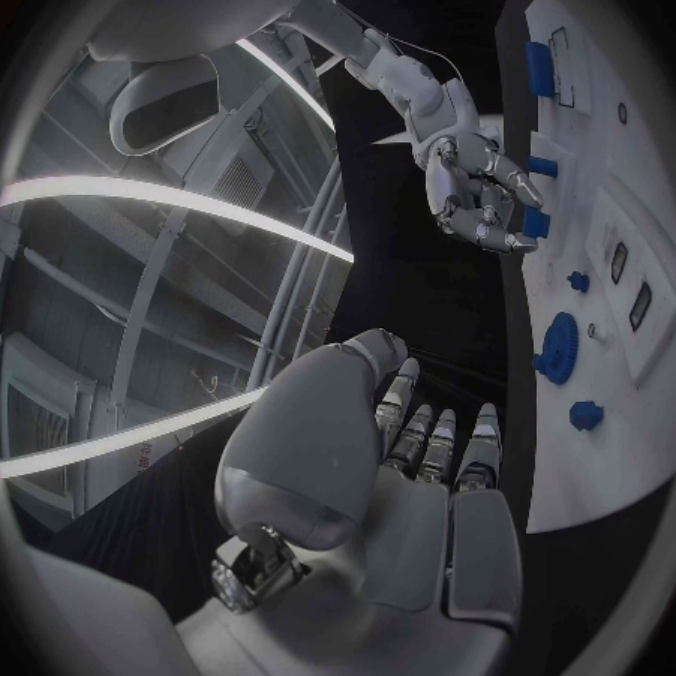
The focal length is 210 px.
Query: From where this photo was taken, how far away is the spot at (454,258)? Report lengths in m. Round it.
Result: 1.3 m.
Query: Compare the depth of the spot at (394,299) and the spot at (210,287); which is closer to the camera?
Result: The spot at (394,299).
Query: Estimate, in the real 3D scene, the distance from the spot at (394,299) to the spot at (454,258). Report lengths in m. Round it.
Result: 0.5 m.
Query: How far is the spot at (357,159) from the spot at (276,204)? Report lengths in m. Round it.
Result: 1.7 m.
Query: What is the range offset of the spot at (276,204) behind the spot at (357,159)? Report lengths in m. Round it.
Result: 1.3 m.
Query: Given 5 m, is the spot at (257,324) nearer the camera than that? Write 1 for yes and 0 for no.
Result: 1
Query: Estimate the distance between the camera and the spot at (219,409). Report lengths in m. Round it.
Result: 1.5 m.
